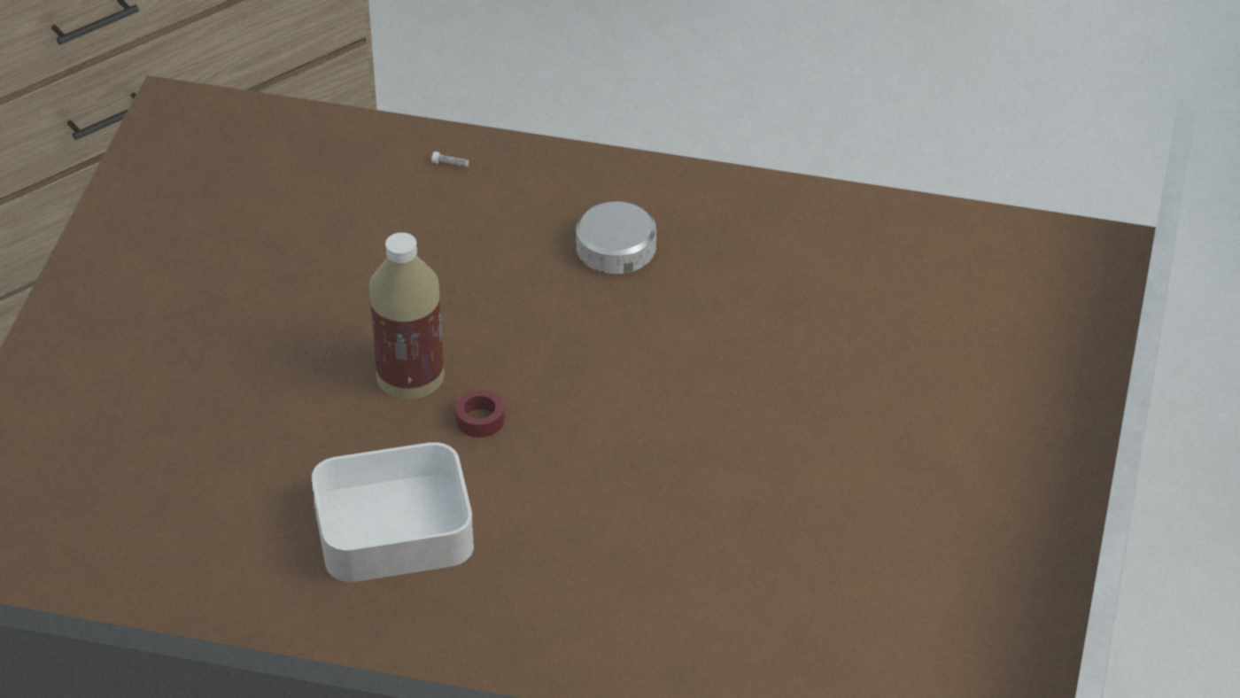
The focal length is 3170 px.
**Distance of the bottle at (406, 321) relative to point (277, 533)?
1. 11 centimetres
2. 53 centimetres
3. 25 centimetres**
3

**Looking at this photo, what's the depth of point (277, 533)?
1. 537 centimetres
2. 310 centimetres**
2

**Of point (970, 49) and the can at (616, 237), which sits deeper in the scene?
1. point (970, 49)
2. the can at (616, 237)**
1

**So how far is point (619, 204) from the tray at (392, 512)?
1. 30 centimetres
2. 74 centimetres
3. 47 centimetres**
3

**depth from camera for the bottle at (406, 321)
1. 315 centimetres
2. 2909 centimetres
3. 661 centimetres
4. 1387 centimetres**
1

**depth from camera for point (619, 204)
1. 701 centimetres
2. 1450 centimetres
3. 339 centimetres
4. 3000 centimetres**
3

